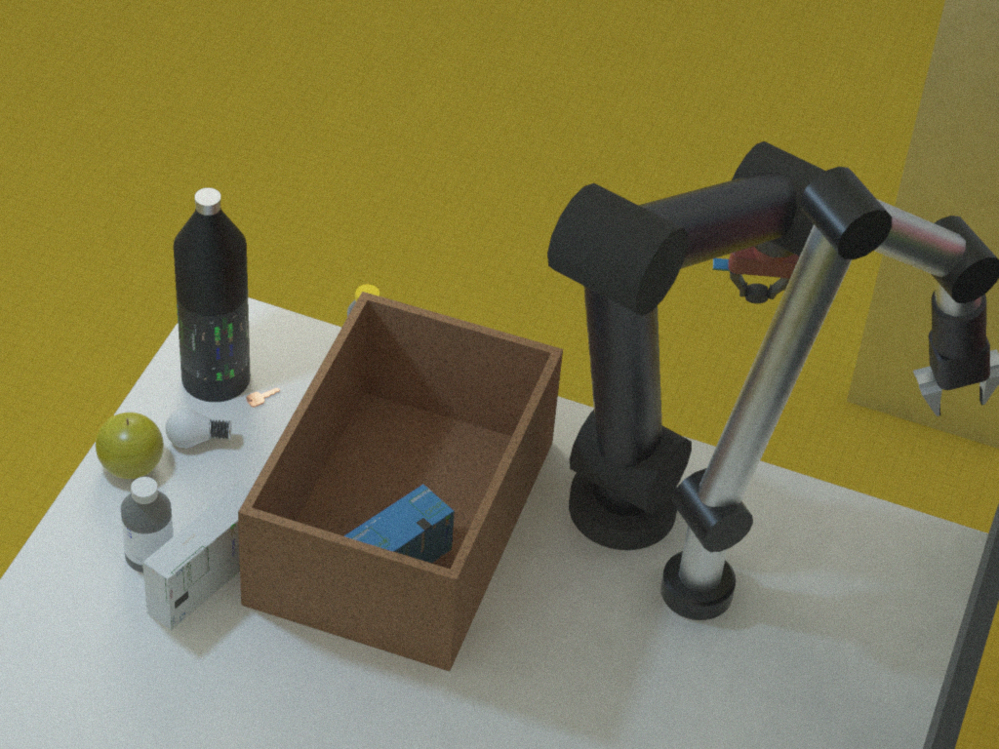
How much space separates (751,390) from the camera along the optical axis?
2.504 m

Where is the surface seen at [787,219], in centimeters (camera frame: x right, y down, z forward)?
(32.5, -17.4, 259.8)

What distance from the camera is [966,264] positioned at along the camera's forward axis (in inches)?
97.16

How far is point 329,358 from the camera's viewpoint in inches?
108.25

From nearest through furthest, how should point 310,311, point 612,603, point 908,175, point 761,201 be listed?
point 761,201, point 612,603, point 908,175, point 310,311

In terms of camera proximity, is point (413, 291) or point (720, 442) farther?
point (413, 291)

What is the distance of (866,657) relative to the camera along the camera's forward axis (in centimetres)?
270.3

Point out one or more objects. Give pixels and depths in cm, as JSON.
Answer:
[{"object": "bottle", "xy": [144, 522], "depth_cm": 266.3}, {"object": "bulb", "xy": [194, 428], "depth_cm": 283.4}]

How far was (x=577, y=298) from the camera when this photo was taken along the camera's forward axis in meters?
4.346

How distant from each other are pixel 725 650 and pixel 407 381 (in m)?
0.532

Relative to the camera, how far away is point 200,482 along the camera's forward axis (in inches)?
111.32

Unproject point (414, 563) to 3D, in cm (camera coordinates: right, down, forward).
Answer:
(-9.4, 20.8, 254.3)

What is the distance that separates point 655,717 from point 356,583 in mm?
373

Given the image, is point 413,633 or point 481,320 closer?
point 413,633

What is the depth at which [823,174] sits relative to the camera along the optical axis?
92.90 inches

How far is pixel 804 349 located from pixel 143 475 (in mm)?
848

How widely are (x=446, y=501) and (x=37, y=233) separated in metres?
1.806

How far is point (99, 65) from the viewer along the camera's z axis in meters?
4.732
